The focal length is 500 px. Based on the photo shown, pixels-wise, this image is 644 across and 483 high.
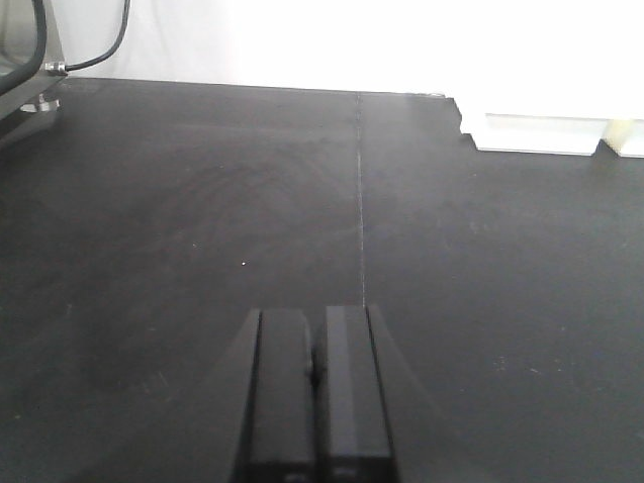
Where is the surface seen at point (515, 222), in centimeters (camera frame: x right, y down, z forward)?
(17.3, -1.7, 45.2)

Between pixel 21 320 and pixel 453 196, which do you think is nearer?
pixel 21 320

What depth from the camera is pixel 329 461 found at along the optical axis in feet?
0.239

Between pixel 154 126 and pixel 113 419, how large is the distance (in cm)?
42.3

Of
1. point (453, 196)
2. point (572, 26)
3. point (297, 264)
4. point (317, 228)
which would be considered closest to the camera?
point (297, 264)

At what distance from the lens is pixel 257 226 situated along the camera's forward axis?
1.412 feet

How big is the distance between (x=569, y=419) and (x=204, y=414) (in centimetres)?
26.9

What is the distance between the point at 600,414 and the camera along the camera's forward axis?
289 millimetres

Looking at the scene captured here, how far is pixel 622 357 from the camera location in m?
0.326

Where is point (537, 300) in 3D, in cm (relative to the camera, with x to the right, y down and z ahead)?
(15.5, 4.2, 36.6)

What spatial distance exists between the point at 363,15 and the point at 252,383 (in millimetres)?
709

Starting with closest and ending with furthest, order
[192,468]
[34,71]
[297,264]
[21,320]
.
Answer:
[192,468], [21,320], [297,264], [34,71]

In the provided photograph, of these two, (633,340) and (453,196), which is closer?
(633,340)

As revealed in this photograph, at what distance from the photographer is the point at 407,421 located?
7.6 cm

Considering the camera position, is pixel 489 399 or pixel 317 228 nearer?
pixel 489 399

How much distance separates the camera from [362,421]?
7.9 cm

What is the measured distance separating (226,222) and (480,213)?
0.232 metres

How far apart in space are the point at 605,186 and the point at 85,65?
2.228ft

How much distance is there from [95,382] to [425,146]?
1.424ft

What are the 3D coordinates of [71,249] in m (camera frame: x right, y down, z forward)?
(-0.200, 0.006, 0.396)

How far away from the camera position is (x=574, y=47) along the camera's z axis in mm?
706

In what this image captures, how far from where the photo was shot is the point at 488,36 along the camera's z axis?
0.698 meters

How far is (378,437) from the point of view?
75 millimetres
